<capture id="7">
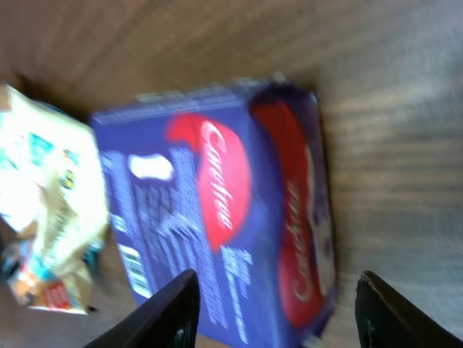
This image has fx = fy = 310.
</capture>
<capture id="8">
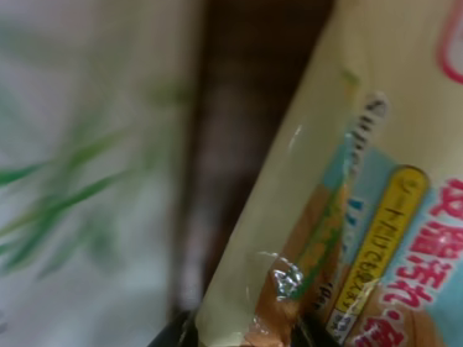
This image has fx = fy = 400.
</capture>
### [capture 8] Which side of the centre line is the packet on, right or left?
right

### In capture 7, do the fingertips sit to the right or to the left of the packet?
right

